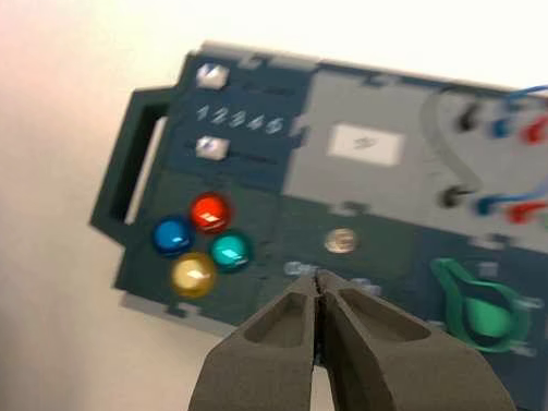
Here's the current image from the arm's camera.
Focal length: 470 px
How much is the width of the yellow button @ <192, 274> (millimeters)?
32

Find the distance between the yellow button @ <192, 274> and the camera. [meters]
0.335

